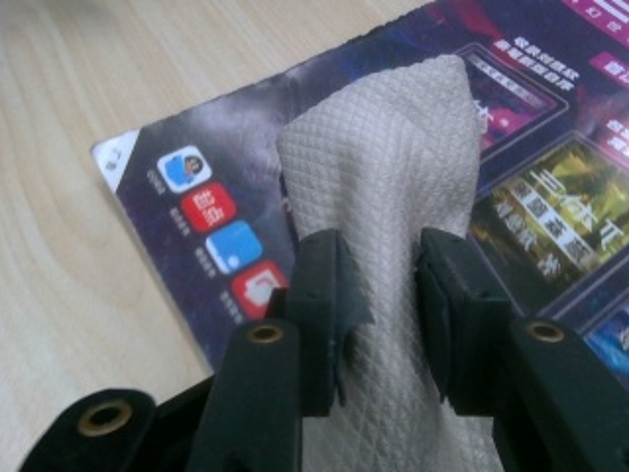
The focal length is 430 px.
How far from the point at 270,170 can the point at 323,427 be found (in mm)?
76

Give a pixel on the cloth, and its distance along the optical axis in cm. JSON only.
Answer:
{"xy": [386, 148], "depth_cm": 9.3}

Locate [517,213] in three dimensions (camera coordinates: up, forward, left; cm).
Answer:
(0.7, 12.3, -6.0)

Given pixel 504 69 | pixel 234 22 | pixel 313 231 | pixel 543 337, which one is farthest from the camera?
pixel 234 22

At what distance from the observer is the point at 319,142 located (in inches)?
3.85

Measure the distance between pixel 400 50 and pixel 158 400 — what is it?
5.33 inches

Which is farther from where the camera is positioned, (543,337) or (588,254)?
(588,254)

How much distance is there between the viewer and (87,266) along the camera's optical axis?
12.4 cm

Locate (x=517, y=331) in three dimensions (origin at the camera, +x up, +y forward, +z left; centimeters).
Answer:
(-1.5, 6.4, -3.2)

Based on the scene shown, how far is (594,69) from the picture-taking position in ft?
0.486

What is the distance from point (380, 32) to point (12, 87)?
0.131 meters

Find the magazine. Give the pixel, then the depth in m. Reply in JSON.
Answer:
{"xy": [590, 197], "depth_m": 0.125}

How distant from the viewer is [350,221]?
0.303 feet

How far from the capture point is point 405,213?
0.092 metres

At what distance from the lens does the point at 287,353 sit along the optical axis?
0.061m

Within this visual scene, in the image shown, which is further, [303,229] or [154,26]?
[154,26]

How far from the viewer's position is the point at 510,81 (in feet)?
0.477

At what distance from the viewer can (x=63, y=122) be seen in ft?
0.482

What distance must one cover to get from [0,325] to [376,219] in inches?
4.08
